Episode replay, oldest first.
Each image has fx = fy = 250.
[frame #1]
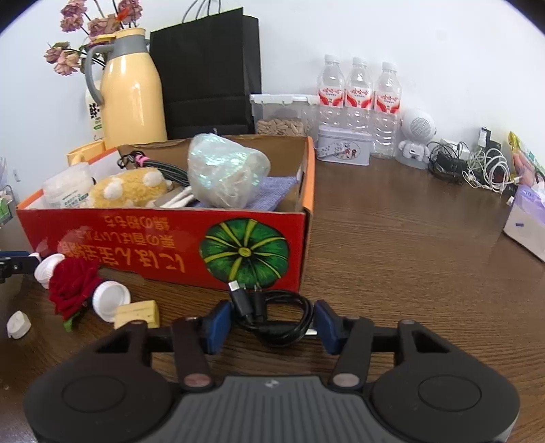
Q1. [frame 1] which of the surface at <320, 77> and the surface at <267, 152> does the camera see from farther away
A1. The surface at <320, 77>

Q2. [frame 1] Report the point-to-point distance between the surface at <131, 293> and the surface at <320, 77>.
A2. Approximately 537 millimetres

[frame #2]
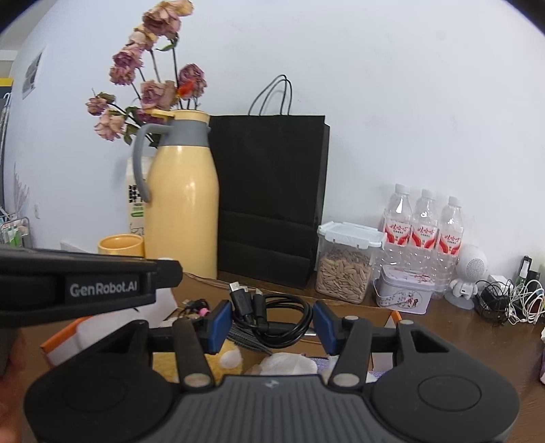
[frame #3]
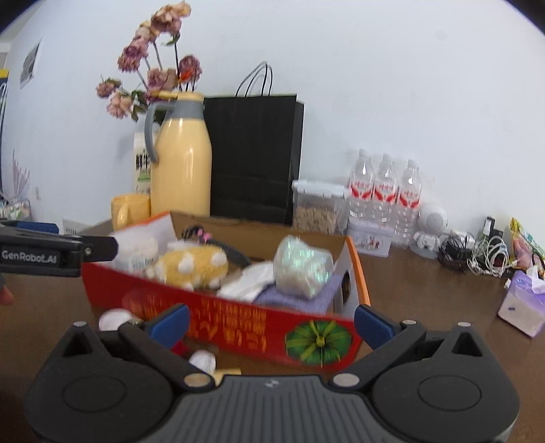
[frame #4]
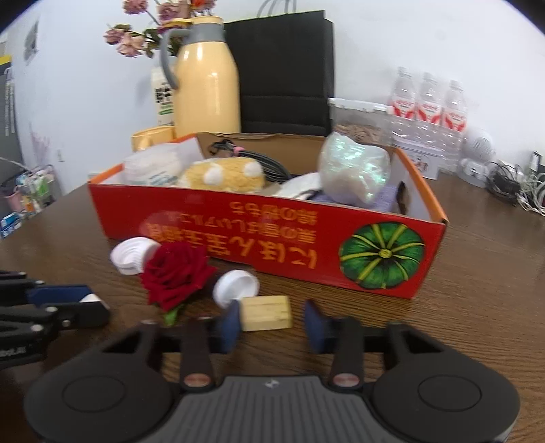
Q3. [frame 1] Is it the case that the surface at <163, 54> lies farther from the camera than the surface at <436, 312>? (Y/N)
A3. Y

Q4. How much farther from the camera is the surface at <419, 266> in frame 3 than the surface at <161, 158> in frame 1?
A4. 128 millimetres

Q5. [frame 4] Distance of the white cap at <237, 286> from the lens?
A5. Approximately 163 millimetres

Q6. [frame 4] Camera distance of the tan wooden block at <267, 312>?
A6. Approximately 158 millimetres

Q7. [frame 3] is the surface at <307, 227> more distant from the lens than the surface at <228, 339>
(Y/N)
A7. Y

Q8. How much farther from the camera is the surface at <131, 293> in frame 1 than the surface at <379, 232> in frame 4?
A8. 31 millimetres

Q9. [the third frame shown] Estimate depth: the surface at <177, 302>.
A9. Approximately 220 millimetres

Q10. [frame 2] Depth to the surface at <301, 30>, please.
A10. Approximately 444 millimetres

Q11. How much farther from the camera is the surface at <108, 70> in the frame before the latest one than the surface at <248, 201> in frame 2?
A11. 196 millimetres

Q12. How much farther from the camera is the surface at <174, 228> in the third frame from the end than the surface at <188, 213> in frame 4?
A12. 199 millimetres

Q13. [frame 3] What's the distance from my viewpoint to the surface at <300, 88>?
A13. Approximately 572 millimetres

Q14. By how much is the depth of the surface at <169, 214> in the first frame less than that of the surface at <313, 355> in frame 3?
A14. 67 millimetres

